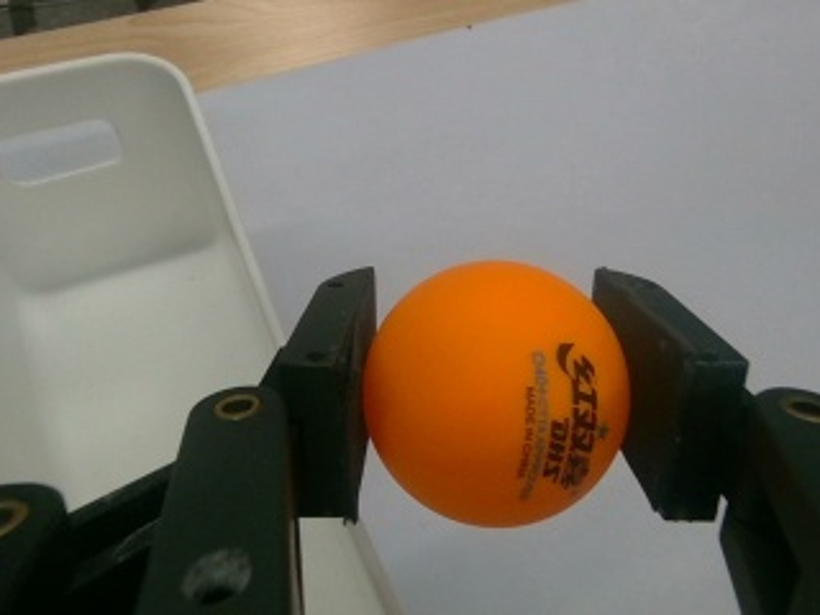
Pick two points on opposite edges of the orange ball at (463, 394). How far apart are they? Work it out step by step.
Actual span: about 4.1 cm
Edges: (365, 394), (629, 394)
Apparent span = 629 - 365 = 264 px
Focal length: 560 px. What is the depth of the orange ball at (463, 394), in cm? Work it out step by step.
Distance from the camera = focal length * actual span / apparent span = 560 * 4.1 / 264 = 8.7 cm
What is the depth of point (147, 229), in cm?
23.8
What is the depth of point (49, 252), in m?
0.226
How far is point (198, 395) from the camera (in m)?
0.228
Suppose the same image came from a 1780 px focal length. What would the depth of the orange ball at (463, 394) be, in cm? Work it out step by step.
Distance from the camera = focal length * actual span / apparent span = 1780 * 4.1 / 264 = 27.6 cm
